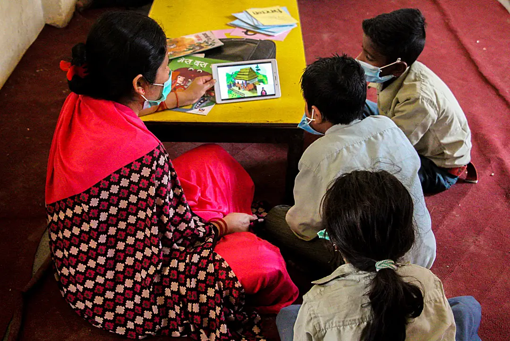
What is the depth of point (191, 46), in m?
2.04
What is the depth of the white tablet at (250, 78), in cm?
182.0
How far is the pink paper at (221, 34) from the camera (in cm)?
215.4
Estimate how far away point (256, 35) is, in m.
2.13
